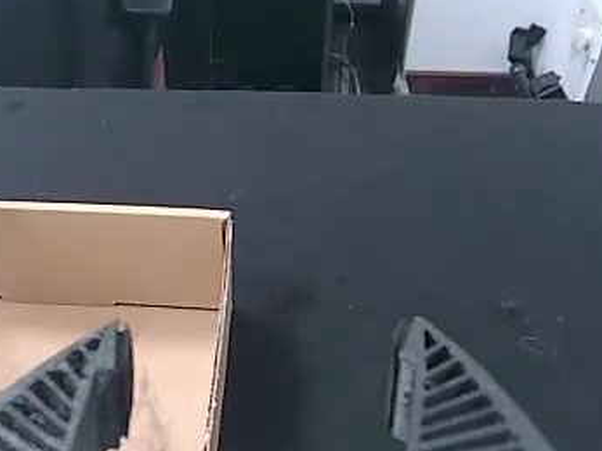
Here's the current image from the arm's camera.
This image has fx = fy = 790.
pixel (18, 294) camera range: 311 mm.
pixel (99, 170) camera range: 385 mm.
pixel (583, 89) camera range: 1201 mm.
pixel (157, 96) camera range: 439 mm.
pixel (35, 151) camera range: 398 mm.
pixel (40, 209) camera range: 286 mm.
